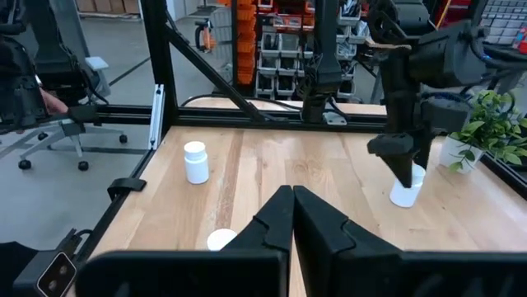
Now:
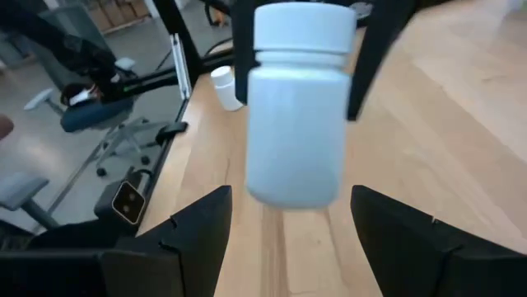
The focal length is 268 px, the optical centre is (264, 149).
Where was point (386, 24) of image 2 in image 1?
moved
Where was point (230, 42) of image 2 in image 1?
[211, 99]
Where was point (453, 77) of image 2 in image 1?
[390, 216]
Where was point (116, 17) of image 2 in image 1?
[102, 5]
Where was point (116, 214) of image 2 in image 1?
[39, 293]
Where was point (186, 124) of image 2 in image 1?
[144, 183]
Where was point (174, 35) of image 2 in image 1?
[160, 85]
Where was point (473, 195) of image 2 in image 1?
out of view
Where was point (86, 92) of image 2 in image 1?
hidden
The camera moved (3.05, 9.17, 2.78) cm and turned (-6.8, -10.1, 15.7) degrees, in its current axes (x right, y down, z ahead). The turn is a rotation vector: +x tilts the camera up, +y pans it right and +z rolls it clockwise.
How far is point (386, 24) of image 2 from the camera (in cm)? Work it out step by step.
In image 1: it moved, so can't triangulate
Depth by eye: about 9.0 cm
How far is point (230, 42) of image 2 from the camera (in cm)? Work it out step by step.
In image 1: (211, 99)
Lens distortion: small
Corrected for the turn = (211, 99) rotated by (6.8, 10.1, -15.7) degrees = (242, 77)
Disparity in y = 77 - 42 = 35 px
Pixels from centre = 77 - 149 = -72 px
Depth = (focal length * move down - pixels from centre * move ahead) / disparity = (268 * 9.17 - (-72) * 2.78) / 35 = (2457.56 - (-200.16)) / 35 = 2657.72 / 35 = 75.9 cm
